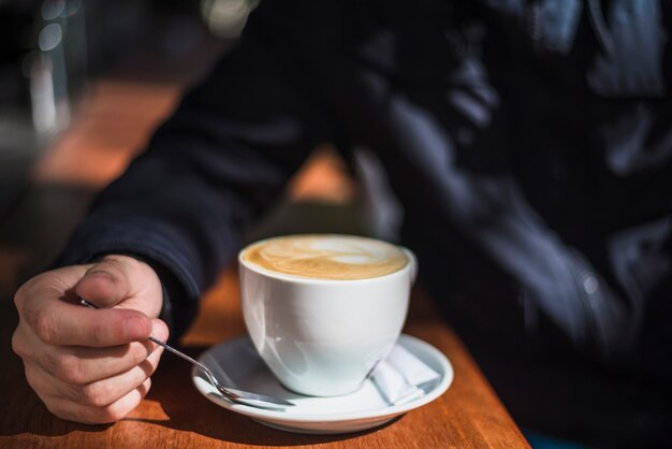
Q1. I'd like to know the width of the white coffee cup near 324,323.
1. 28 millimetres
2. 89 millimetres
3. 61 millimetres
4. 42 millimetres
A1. 2

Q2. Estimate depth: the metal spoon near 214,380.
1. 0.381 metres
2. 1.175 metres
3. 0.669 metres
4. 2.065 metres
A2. 3

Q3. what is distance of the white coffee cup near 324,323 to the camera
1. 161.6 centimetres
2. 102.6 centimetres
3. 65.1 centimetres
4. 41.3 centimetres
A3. 3

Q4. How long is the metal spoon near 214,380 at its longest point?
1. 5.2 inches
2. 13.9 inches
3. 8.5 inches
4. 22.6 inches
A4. 1

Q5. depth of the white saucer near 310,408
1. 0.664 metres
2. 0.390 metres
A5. 1

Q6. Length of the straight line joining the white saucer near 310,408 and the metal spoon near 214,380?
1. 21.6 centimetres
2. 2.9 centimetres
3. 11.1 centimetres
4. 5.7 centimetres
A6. 4

